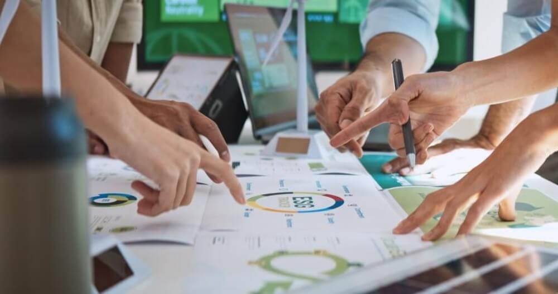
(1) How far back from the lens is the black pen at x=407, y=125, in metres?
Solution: 1.106
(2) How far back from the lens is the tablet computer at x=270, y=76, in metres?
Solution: 1.564
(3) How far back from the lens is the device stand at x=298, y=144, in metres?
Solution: 1.363
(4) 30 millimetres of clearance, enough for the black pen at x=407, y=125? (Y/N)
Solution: Y.
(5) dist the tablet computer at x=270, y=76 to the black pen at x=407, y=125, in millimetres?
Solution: 494
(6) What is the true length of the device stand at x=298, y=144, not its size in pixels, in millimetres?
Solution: 89
